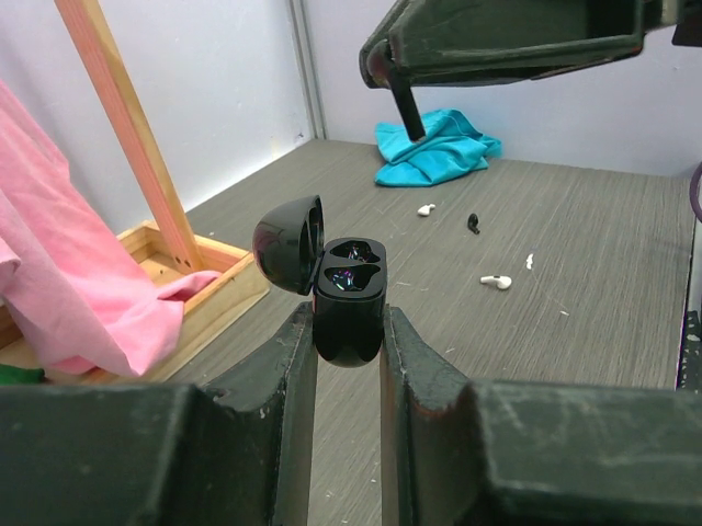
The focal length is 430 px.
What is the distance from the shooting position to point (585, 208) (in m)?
0.579

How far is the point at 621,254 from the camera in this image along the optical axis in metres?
0.488

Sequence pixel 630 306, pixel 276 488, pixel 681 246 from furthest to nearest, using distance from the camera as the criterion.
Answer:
pixel 681 246 → pixel 630 306 → pixel 276 488

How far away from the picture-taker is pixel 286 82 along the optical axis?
0.895 metres

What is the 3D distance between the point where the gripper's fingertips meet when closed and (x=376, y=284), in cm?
3.5

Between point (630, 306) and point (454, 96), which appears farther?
point (454, 96)

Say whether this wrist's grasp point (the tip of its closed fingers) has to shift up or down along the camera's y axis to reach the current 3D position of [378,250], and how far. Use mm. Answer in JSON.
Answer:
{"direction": "up", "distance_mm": 22}

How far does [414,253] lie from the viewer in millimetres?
545

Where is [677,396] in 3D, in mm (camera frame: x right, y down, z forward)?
(26, 11, 34)

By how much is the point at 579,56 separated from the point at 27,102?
2.105 ft

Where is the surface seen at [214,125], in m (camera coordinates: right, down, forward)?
(-0.248, -0.254, 0.775)

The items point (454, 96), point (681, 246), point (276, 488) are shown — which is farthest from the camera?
point (454, 96)

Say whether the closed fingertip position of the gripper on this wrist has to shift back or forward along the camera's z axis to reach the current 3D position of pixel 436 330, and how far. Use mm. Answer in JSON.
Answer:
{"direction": "forward", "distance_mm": 282}

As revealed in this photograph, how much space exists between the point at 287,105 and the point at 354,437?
755 mm

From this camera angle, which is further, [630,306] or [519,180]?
[519,180]

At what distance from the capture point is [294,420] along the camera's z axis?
0.090 m

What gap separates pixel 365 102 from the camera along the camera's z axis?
2.949 ft

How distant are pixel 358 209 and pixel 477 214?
0.578ft

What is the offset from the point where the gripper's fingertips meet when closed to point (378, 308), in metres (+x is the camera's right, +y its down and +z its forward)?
(0.010, -0.006, -0.034)

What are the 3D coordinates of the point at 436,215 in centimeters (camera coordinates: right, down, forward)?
(12.1, -7.2, 61.5)

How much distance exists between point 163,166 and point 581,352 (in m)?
0.460

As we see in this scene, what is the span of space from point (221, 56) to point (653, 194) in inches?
28.36

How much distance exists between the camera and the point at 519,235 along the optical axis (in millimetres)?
549

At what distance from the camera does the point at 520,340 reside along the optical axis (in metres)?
0.406

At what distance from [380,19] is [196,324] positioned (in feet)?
2.144

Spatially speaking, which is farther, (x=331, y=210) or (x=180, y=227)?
(x=331, y=210)

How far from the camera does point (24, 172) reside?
0.389m
